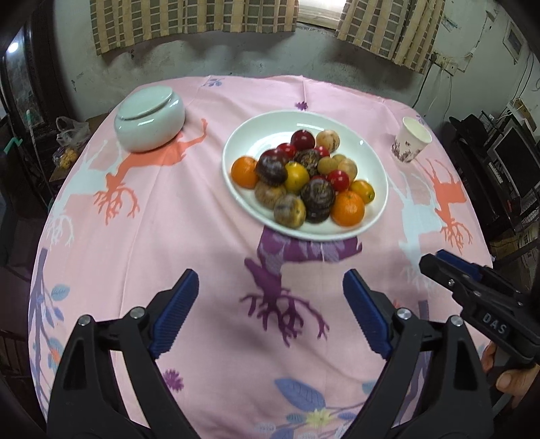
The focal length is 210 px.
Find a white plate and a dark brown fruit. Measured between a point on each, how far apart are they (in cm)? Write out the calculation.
White plate: at (261, 133), depth ≈ 33.5 cm
Dark brown fruit: at (270, 170), depth ≈ 23.5 cm
Difference in the image plane ≈ 8.9 cm
Depth difference = 33.5 − 23.5 = 10.0 cm
Straight-line distance = √(difference in the image plane² + depth difference²) = √(8.9² + 10.0²) = 13.4 cm
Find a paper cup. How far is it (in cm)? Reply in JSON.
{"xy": [413, 136], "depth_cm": 29.2}
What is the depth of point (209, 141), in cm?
33.1
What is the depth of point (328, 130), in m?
0.326
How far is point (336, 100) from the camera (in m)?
0.434
